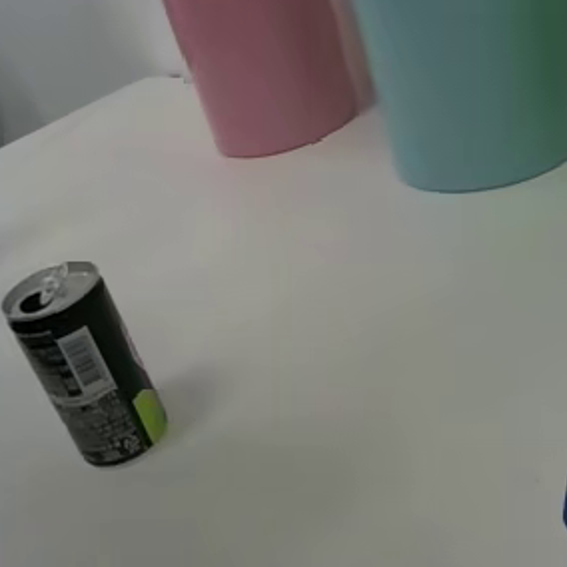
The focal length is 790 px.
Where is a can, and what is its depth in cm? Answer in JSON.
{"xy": [84, 364], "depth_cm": 39.2}
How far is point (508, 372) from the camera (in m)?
0.400
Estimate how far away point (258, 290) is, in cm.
54.5
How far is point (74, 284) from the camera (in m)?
0.397
